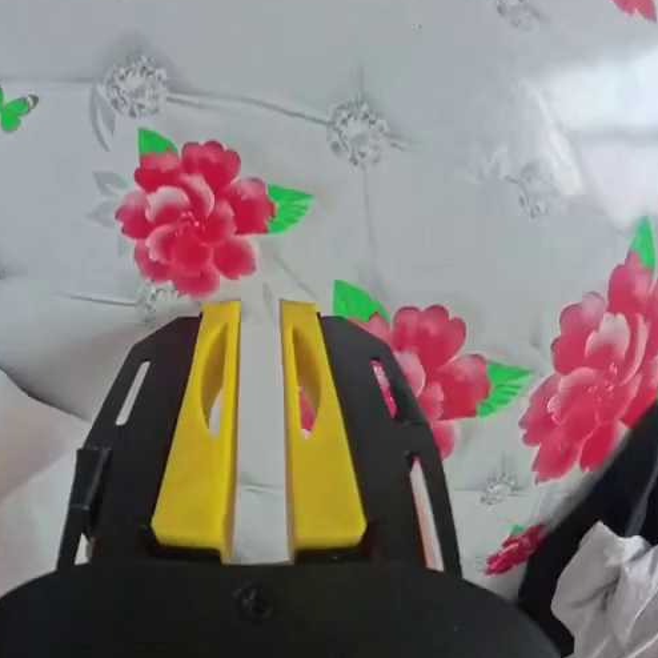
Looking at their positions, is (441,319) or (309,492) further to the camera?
(441,319)

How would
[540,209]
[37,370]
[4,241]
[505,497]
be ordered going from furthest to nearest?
[505,497], [540,209], [37,370], [4,241]

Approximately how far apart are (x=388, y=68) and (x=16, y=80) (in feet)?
0.607

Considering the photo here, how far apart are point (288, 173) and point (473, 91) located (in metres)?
0.109

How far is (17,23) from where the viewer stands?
0.103 metres

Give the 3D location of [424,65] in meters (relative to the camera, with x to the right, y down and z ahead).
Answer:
(0.053, -0.127, 0.158)

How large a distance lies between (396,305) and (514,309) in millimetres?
78

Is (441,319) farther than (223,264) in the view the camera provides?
Yes

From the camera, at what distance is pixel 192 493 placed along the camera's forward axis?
0.063 m

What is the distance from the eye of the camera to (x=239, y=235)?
0.167m

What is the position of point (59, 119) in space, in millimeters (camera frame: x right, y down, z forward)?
(-122, -101, 127)

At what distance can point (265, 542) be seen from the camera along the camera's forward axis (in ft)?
0.761

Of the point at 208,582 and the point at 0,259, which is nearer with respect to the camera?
the point at 208,582

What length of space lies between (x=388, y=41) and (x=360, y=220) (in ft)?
0.297

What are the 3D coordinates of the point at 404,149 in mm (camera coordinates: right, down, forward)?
(39, -85, 170)

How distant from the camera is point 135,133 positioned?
5.51 inches

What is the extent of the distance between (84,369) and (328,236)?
143 mm

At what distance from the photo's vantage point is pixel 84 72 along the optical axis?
0.405ft

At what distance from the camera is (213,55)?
0.449ft

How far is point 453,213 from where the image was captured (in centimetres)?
18.6

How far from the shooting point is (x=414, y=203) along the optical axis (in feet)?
0.591

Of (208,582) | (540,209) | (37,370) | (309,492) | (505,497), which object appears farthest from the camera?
(505,497)

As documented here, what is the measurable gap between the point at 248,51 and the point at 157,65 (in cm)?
4.3
